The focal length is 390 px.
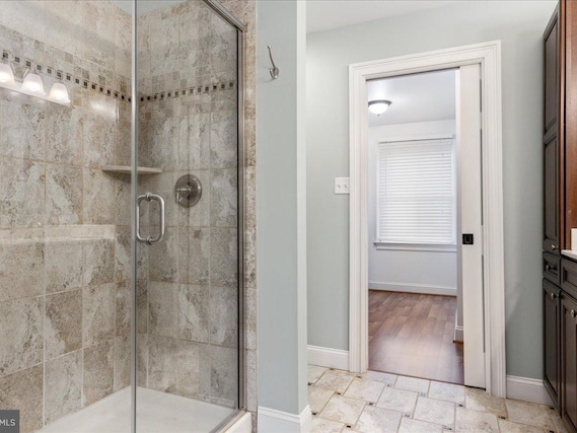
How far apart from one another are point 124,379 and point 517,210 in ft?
8.18

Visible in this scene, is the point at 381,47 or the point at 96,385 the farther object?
the point at 381,47

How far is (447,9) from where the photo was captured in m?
2.55

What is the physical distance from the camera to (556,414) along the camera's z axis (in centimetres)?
215

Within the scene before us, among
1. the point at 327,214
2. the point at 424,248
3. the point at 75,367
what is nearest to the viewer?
the point at 75,367

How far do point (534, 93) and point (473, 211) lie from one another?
0.76 meters

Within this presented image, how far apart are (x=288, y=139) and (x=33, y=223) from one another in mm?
1268

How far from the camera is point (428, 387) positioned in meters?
2.49

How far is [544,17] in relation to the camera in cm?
233

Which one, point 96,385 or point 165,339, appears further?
point 96,385

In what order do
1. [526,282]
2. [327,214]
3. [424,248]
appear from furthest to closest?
[424,248] → [327,214] → [526,282]

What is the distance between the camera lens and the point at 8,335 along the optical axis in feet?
5.51

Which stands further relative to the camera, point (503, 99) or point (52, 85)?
point (503, 99)

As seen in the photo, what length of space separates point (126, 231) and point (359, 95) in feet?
5.89

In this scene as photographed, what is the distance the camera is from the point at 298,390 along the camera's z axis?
1.87m

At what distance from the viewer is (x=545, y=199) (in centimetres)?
227

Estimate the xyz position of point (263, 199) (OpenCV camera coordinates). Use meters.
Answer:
(-0.13, -0.09, 1.95)

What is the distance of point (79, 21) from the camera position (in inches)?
78.4

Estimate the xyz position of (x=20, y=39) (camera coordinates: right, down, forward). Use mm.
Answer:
(-1194, -791, 1687)

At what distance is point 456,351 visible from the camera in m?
3.18

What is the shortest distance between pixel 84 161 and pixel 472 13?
97.8 inches

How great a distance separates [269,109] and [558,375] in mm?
1941

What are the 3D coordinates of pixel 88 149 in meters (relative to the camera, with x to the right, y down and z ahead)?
(-1.06, -0.36, 2.03)
